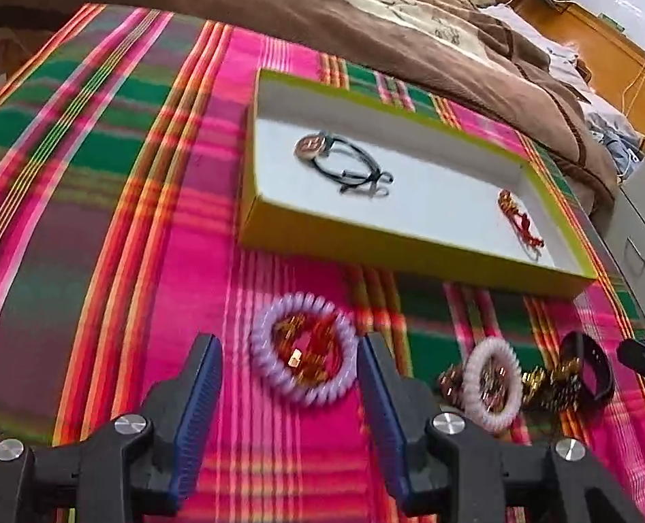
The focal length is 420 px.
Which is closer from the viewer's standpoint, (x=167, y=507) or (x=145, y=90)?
(x=167, y=507)

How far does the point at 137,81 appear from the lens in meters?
0.273

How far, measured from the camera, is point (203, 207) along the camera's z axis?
222 millimetres

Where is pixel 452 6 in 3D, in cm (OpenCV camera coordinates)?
(47.8, -88.9, 123.0)

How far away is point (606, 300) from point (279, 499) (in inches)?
14.16

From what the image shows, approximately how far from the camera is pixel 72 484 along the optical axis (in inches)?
2.43

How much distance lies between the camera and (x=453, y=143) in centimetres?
35.8

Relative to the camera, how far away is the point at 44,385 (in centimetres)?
13.1

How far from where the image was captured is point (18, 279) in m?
0.151

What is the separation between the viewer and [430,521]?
158 mm

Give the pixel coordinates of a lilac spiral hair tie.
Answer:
[303, 359]

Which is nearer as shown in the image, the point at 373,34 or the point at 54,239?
the point at 54,239

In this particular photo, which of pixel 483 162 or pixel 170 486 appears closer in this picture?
pixel 170 486

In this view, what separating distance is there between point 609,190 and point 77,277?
48.88 inches

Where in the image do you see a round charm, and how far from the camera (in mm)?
[346, 165], 298 mm

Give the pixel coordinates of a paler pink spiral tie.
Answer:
(492, 384)

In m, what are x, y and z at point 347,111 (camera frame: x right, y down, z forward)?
(0.021, -0.121, 0.322)

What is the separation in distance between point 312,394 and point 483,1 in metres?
2.424

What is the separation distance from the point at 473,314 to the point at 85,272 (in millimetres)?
223

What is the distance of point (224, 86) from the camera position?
12.29 inches
